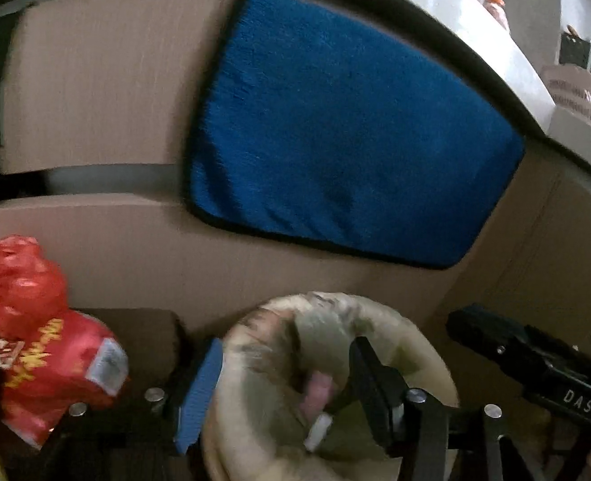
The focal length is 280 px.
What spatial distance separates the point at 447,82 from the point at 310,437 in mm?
315

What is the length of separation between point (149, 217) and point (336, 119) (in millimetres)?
152

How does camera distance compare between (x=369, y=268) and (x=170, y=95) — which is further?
(x=369, y=268)

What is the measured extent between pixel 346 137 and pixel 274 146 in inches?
2.09

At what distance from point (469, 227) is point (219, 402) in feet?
1.09

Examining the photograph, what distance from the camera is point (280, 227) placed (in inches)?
8.55

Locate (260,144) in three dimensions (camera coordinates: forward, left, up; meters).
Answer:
(0.171, 0.022, 0.063)

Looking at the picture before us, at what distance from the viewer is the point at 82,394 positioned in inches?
4.43

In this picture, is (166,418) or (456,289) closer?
(166,418)

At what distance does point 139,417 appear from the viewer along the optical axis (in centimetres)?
5.7

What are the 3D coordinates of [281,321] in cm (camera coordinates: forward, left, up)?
(24.2, 1.3, -7.3)

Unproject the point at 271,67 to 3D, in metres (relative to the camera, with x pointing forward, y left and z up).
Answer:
(0.144, 0.014, 0.106)

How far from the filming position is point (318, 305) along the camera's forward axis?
0.27 metres

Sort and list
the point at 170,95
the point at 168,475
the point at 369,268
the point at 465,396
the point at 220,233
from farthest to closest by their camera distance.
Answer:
the point at 465,396
the point at 369,268
the point at 220,233
the point at 170,95
the point at 168,475

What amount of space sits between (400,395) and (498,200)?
0.34 metres

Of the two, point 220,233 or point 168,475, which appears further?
point 220,233

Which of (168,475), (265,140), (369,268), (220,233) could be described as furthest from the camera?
(369,268)

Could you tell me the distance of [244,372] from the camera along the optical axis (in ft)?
0.60

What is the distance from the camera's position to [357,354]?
10.2 centimetres

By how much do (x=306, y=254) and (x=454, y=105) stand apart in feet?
0.66

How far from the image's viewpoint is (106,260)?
0.620ft

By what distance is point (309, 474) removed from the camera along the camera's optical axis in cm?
12.7

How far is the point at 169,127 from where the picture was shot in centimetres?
15.3
